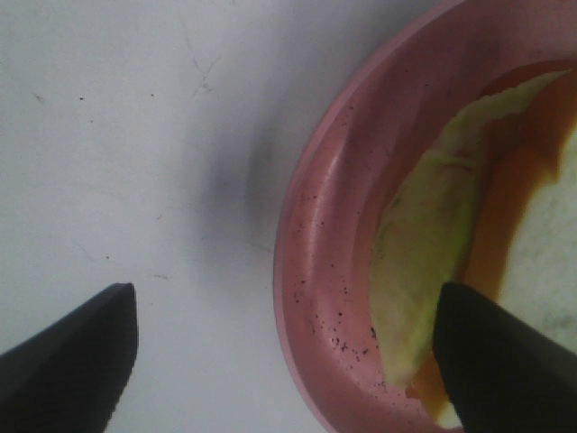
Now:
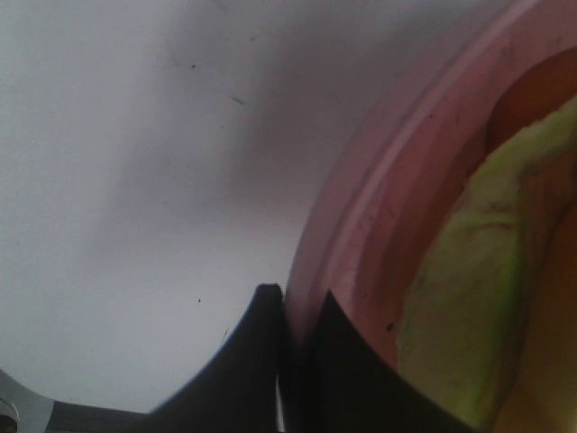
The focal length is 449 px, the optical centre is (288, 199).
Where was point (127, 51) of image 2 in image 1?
[34, 268]
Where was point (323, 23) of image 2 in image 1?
[223, 189]
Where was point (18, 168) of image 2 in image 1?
out of view
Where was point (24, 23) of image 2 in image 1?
out of view
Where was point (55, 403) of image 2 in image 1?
out of view
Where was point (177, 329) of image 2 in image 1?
out of view
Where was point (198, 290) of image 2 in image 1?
out of view
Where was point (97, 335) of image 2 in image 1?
out of view
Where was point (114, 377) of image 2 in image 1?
out of view
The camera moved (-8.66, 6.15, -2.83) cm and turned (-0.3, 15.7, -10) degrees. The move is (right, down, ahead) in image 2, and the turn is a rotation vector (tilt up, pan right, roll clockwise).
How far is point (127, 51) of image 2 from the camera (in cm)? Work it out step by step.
Match in image 1: (34, 268)
Lens distortion: small
Without the rotation = (34, 268) rotated by (0.3, -15.7, 10) degrees = (-174, 213)
Shift in x = -174 - 127 = -301 px
Pixels from centre = -174 - 288 = -462 px
Depth = (focal length * move right - pixels from centre * move ahead) / shift = (449 * (-8.66) - (-462) * (-2.83)) / (-301) = (-3888.34 - 1307.46) / (-301) = -5195.8 / (-301) = 17.3 cm
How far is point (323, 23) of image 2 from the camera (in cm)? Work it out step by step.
Match in image 1: (223, 189)
Lens distortion: small
Without the rotation = (223, 189) rotated by (0.3, -15.7, 10) degrees = (93, 162)
Shift in x = 93 - 323 = -230 px
Pixels from centre = 93 - 288 = -195 px
Depth = (focal length * move right - pixels from centre * move ahead) / shift = (449 * (-8.66) - (-195) * (-2.83)) / (-230) = (-3888.34 - 551.85) / (-230) = -4440.19 / (-230) = 19.3 cm
